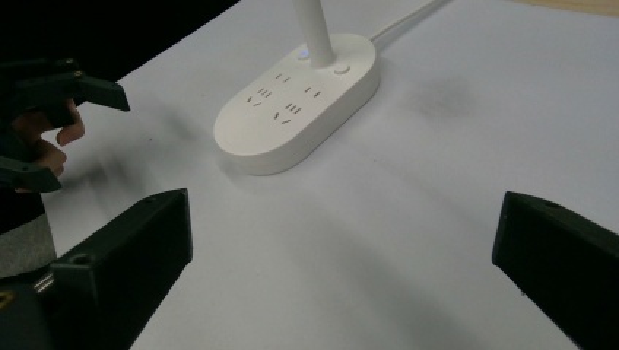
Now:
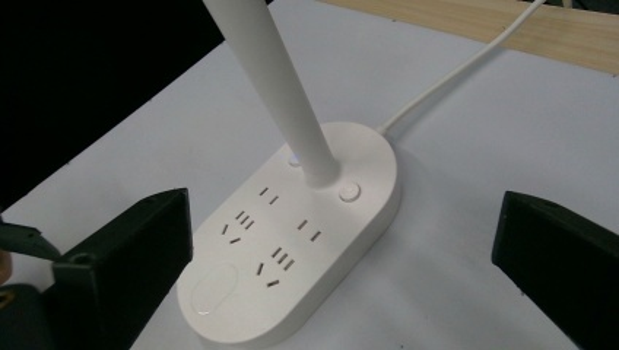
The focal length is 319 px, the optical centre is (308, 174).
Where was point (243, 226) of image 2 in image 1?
[263, 96]
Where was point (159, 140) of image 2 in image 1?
[189, 67]
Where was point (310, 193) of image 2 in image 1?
[313, 72]
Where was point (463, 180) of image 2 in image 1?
[425, 69]
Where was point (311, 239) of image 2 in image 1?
[314, 96]
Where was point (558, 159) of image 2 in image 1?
[490, 52]
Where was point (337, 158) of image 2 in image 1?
[335, 52]
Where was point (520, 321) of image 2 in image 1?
[453, 138]
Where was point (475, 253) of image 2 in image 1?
[428, 107]
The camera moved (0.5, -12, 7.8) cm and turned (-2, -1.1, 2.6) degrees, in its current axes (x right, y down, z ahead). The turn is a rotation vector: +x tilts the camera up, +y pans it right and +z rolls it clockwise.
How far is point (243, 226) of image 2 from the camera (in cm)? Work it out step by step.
Same point in image 1: (263, 96)
Lens distortion: small
With the camera's turn undone = (263, 96) rotated by (2, 1.1, -2.6) degrees = (265, 86)
Shift in y = 86 - 226 = -140 px
Pixels from centre = 86 - 174 = -88 px
Depth = (focal length · move down - pixels from centre · move ahead) / shift = (319 · (-12) - (-88) · 7.8) / (-140) = (-3828 - (-686.4)) / (-140) = -3141.6 / (-140) = 22.4 cm
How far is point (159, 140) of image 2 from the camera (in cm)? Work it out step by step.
Same point in image 1: (189, 67)
Lens distortion: small
With the camera's turn undone = (189, 67) rotated by (2, 1.1, -2.6) degrees = (190, 61)
Shift in y = 61 - 140 = -79 px
Pixels from centre = 61 - 174 = -113 px
Depth = (focal length · move down - pixels from centre · move ahead) / shift = (319 · (-12) - (-113) · 7.8) / (-79) = (-3828 - (-881.4)) / (-79) = -2946.6 / (-79) = 37.3 cm
